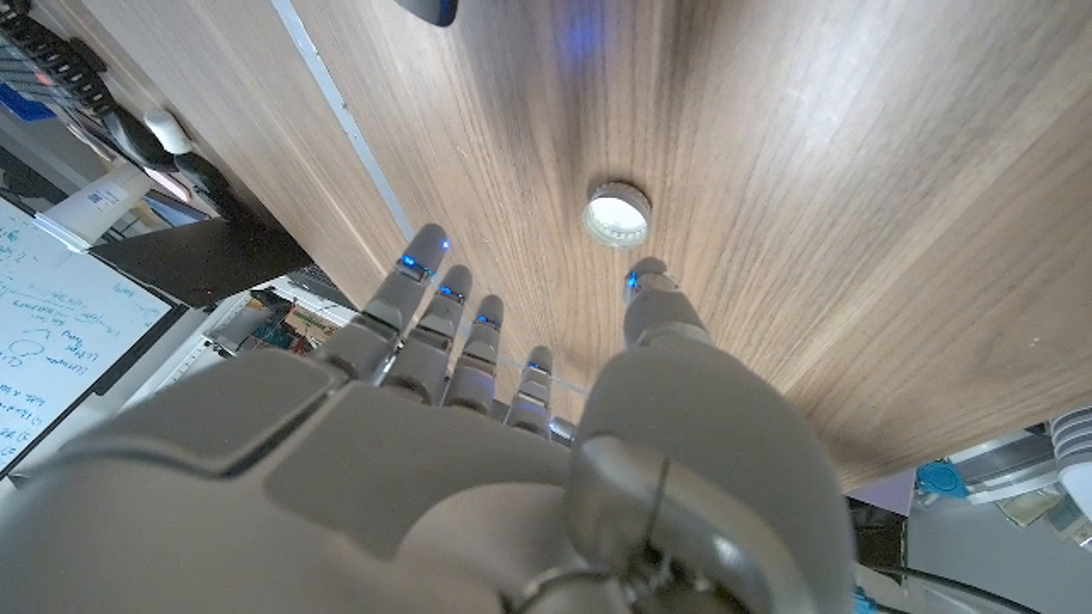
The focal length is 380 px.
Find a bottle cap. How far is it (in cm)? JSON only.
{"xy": [616, 214], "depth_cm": 21.7}
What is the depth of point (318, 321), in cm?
183.4
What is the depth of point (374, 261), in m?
0.474
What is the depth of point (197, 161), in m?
0.603
